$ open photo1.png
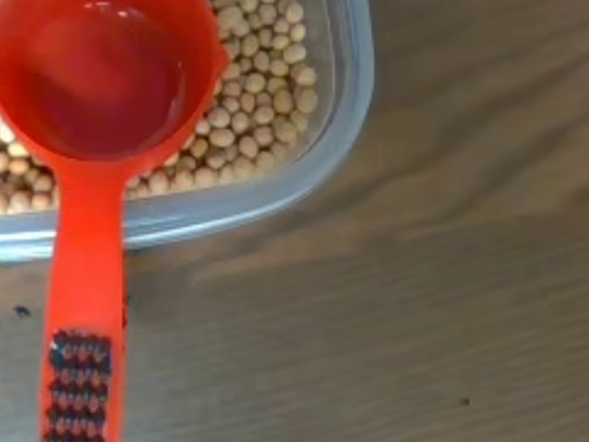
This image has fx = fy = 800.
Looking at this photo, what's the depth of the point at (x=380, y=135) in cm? 30.4 centimeters
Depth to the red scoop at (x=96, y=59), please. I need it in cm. 22.2 centimeters
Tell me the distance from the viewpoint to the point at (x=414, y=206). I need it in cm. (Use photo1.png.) 30.5 centimeters
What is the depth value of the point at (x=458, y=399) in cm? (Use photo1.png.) 30.3 centimeters
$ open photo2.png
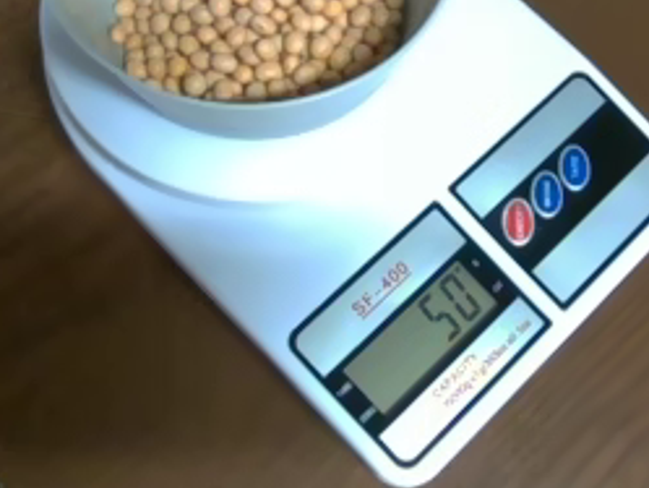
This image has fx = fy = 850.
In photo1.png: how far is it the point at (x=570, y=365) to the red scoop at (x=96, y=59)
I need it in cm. 20.7 centimeters
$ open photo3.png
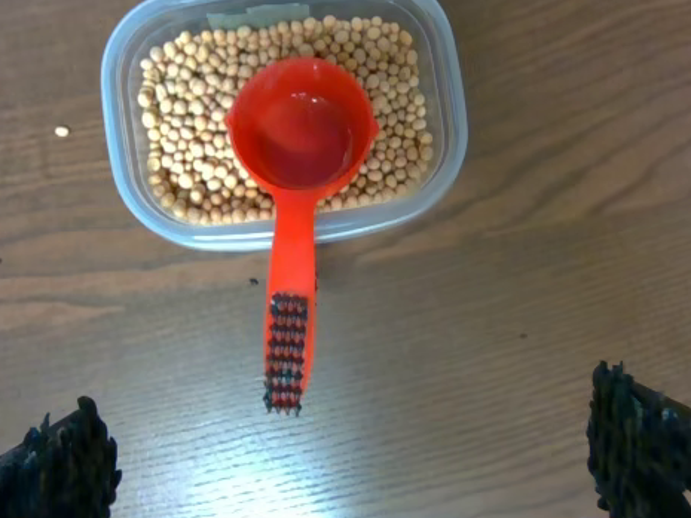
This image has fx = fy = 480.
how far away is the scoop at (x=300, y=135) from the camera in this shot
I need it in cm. 22.3 centimeters
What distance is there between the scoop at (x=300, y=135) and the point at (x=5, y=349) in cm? 21.5 centimeters
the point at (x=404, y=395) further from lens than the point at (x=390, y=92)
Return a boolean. True
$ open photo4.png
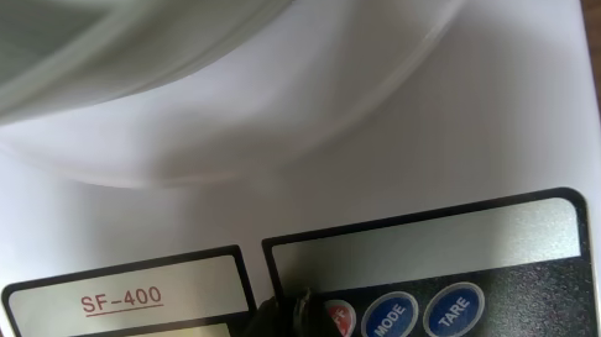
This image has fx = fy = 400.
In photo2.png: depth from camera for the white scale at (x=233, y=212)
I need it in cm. 27.5 centimeters
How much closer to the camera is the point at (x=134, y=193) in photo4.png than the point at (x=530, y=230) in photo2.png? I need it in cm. 18.5 centimeters
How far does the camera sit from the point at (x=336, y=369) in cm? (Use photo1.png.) 29.4 centimeters
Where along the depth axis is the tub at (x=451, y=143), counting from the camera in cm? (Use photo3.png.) 22.3 centimeters
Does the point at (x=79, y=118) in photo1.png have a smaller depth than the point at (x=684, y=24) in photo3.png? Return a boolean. True
